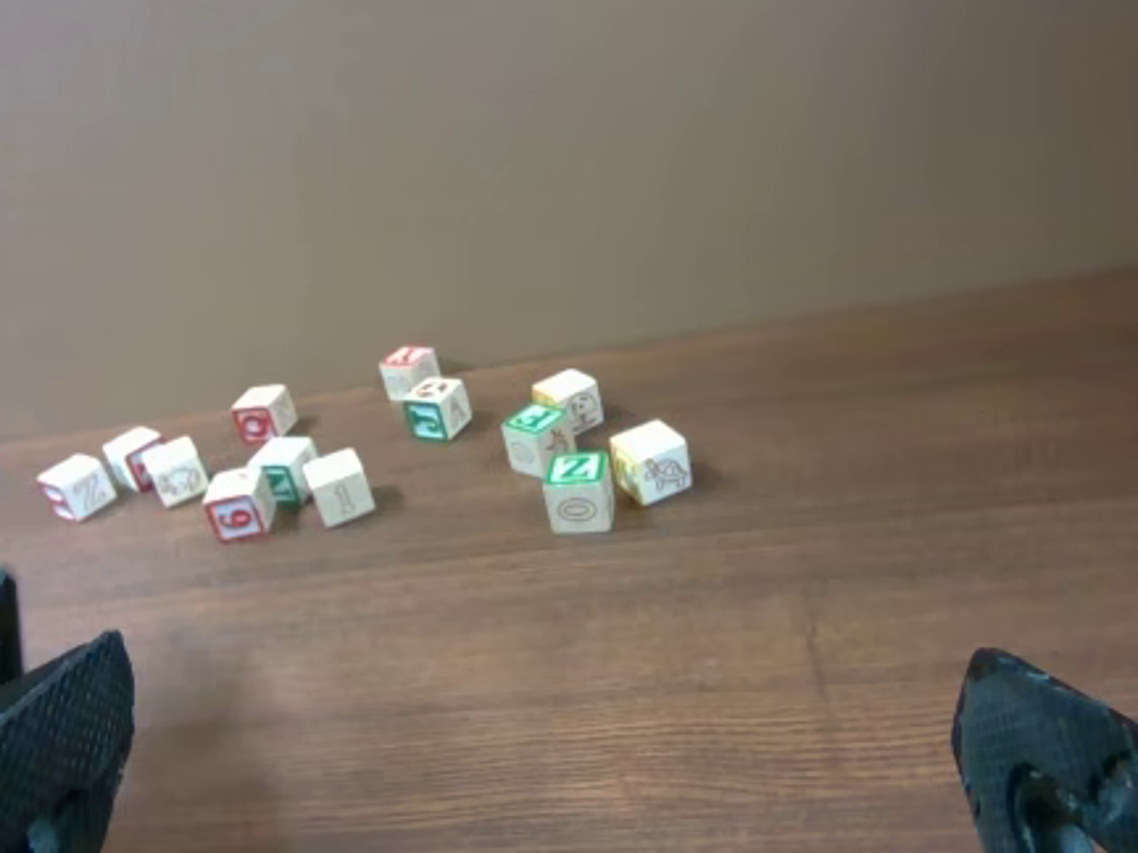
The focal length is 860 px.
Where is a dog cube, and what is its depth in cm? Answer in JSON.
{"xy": [338, 485], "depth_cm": 47.7}
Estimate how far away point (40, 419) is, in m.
0.686
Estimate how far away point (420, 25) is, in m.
0.540
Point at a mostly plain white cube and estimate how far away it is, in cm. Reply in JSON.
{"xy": [75, 483], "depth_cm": 53.8}
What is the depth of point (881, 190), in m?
0.575
